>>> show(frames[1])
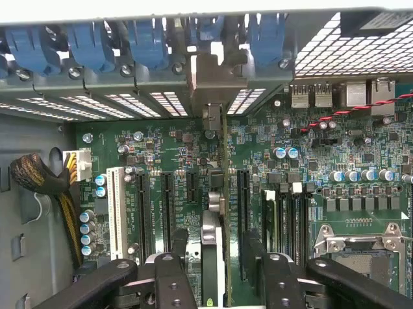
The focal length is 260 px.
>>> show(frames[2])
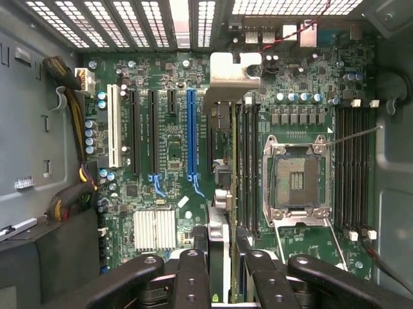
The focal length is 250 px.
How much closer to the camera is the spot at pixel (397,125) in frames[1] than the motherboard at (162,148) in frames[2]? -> 0.069 m
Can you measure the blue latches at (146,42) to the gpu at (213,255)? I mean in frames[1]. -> 0.106 m
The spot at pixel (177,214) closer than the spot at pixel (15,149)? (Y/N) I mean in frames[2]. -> N
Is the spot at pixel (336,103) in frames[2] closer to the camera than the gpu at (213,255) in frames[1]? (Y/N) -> N
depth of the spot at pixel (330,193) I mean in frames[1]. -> 0.209 m
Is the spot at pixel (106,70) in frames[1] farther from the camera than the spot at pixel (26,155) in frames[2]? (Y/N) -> N
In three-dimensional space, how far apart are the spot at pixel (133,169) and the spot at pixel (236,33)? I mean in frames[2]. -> 0.178 m
